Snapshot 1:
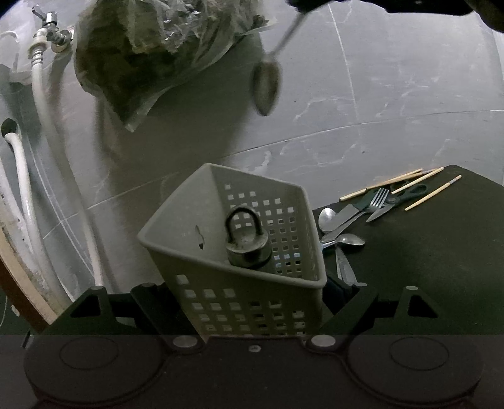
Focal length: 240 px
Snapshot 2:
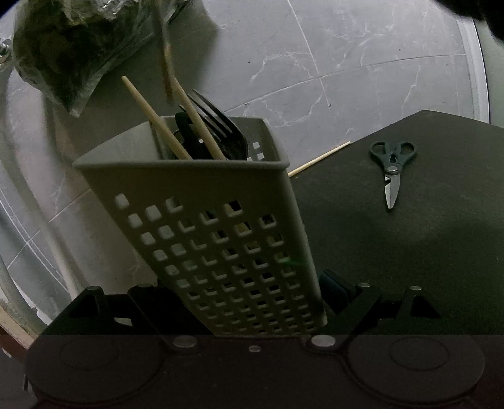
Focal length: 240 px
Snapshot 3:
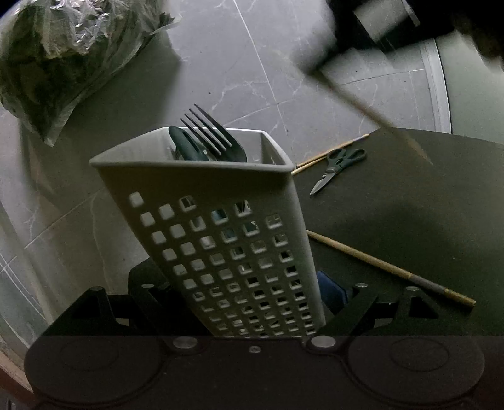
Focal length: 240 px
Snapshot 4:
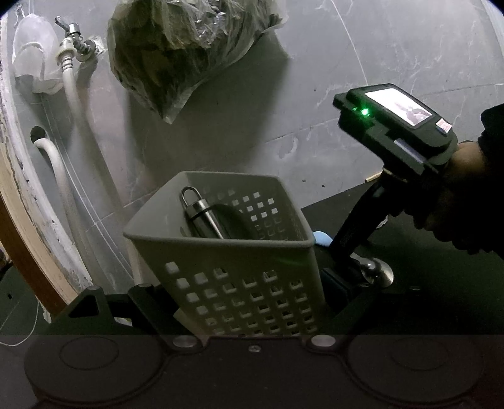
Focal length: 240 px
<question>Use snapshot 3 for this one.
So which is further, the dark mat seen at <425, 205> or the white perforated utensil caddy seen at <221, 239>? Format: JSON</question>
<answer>{"answer": "dark mat"}</answer>
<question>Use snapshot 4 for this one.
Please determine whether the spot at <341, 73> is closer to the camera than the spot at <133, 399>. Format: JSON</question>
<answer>{"answer": false}</answer>
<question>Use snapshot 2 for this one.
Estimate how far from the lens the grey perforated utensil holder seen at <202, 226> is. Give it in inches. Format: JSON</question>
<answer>{"answer_in": 3.6}</answer>
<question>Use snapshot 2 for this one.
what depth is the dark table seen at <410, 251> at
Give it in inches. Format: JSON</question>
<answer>{"answer_in": 7.4}</answer>
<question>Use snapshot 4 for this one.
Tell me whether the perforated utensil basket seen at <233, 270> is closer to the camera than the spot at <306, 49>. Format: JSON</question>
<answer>{"answer": true}</answer>
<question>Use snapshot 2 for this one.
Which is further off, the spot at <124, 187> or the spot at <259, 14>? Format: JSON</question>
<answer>{"answer": "spot at <259, 14>"}</answer>
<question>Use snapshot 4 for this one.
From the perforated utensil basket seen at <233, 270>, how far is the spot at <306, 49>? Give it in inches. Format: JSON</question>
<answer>{"answer_in": 16.3}</answer>
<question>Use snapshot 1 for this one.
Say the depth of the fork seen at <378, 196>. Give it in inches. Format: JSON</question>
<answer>{"answer_in": 15.8}</answer>
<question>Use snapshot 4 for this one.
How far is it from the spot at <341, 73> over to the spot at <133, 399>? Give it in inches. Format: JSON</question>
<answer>{"answer_in": 19.0}</answer>
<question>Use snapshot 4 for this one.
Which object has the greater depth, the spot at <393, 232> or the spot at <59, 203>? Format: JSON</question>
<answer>{"answer": "spot at <59, 203>"}</answer>
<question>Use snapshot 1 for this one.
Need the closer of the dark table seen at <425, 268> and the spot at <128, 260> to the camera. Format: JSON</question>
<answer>{"answer": "dark table seen at <425, 268>"}</answer>
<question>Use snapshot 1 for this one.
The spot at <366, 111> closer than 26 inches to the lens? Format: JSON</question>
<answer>{"answer": true}</answer>
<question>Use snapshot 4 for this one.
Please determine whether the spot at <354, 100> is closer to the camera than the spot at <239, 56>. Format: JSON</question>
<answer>{"answer": true}</answer>
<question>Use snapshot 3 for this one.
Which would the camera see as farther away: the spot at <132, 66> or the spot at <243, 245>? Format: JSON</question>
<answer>{"answer": "spot at <132, 66>"}</answer>
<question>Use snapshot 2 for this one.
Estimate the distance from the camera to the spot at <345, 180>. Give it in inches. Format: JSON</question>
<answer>{"answer_in": 13.0}</answer>
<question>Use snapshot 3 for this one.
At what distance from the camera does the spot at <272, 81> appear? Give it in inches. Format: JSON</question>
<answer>{"answer_in": 15.5}</answer>
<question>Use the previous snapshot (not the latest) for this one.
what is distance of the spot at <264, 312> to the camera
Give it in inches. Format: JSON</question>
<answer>{"answer_in": 4.7}</answer>
